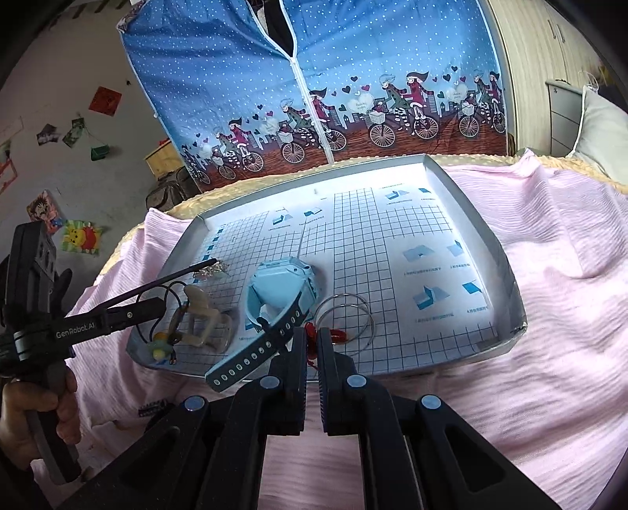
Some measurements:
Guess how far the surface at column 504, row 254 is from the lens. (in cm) About 12.3 centimetres
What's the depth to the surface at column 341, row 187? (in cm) About 29.4 centimetres
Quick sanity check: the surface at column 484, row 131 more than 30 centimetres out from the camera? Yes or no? Yes
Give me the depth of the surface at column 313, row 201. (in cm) About 30.8 centimetres
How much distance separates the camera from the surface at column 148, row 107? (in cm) About 165.0 centimetres
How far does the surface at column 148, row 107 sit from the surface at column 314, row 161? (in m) About 2.278 metres
